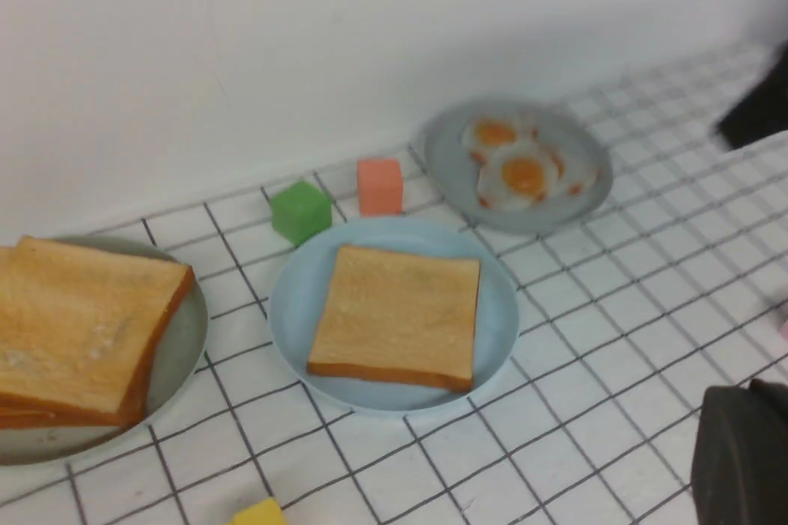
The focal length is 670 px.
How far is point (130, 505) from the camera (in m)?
0.392
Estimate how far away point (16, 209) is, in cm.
49.5
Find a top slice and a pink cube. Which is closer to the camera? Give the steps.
Top slice: pixel (91, 300), depth ≈ 42.5 cm
Pink cube: pixel (377, 171), depth ≈ 58.7 cm
Compare the depths: 42.5 < 58.7
Closer to the camera: top slice
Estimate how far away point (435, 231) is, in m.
0.574
